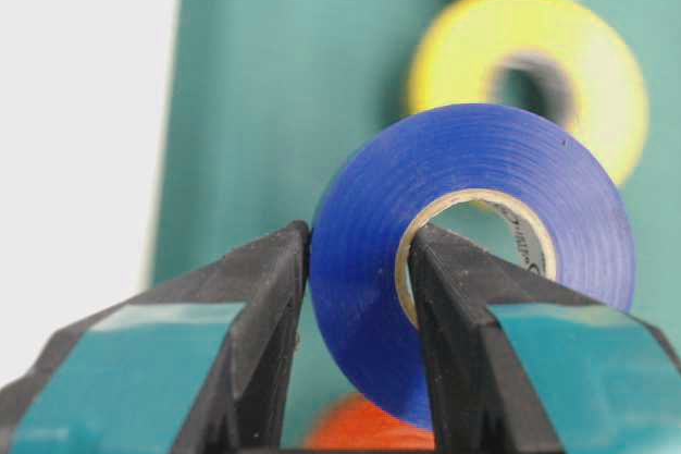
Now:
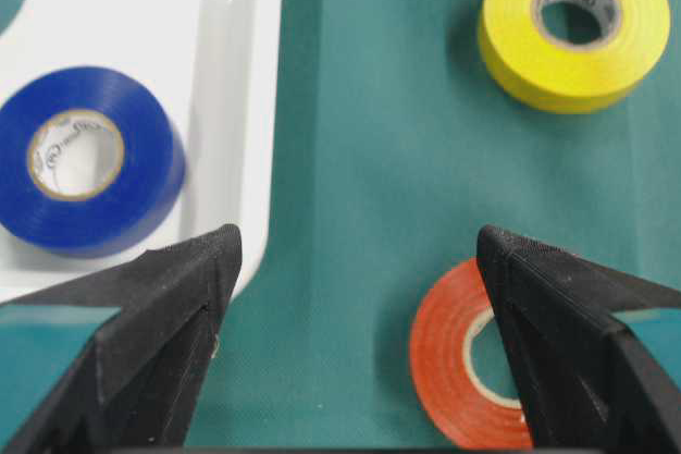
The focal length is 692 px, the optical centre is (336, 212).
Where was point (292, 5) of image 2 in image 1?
[190, 27]
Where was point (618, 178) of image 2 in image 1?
hidden
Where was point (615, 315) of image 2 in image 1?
on the gripper
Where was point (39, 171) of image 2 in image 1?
out of view
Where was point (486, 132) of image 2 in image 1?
hidden
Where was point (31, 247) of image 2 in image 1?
out of view
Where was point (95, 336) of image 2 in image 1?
on the gripper
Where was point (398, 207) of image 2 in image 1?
hidden
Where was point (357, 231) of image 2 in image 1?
hidden
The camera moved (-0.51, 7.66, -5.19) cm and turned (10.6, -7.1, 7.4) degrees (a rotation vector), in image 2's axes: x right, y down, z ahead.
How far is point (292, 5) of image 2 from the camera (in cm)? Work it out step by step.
In image 1: (190, 27)
Lens distortion: small
With the camera's turn undone = (190, 27) rotated by (-10.6, 7.1, -7.4) degrees = (267, 175)
Parallax in y = 175 - 5 = 170 px
Pixels from centre = 175 - 212 = -37 px
Depth = (focal length · move down - pixels from centre · move ahead) / parallax = (692 · 7.66 - (-37) · (-5.19)) / 170 = (5300.72 - 192.03) / 170 = 5108.69 / 170 = 30.1 cm
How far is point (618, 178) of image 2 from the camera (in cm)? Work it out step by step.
In image 1: hidden, so can't triangulate
Depth ≈ 27.6 cm
